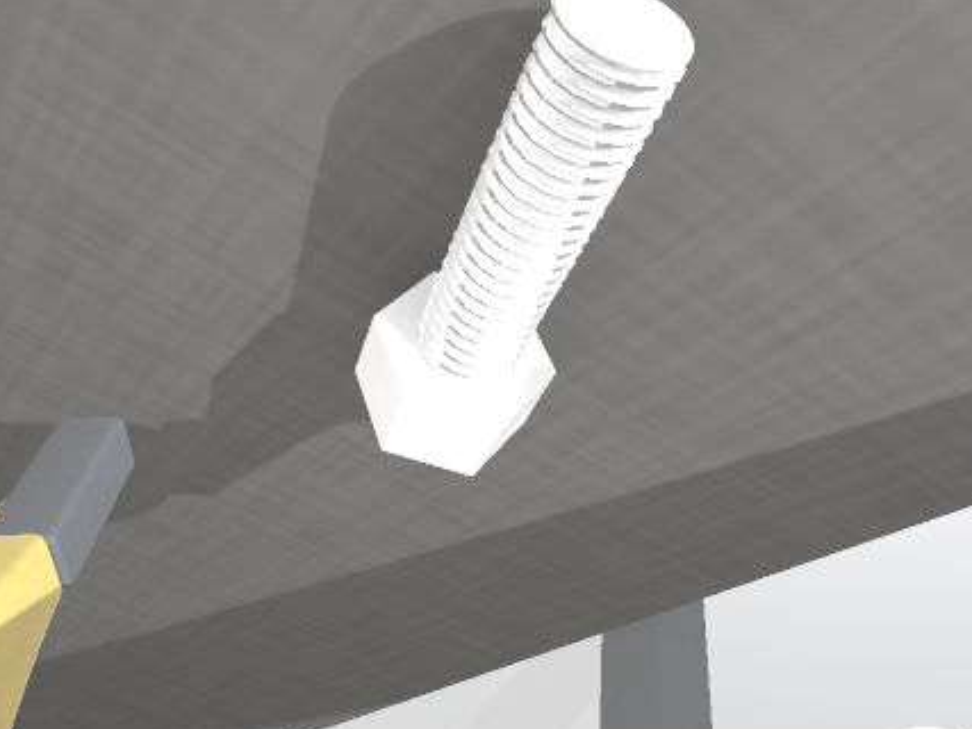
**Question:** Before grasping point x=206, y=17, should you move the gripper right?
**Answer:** No

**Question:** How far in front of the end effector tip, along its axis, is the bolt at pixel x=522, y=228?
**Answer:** Estimated 32 mm.

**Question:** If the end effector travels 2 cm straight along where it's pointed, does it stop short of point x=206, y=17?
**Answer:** Yes

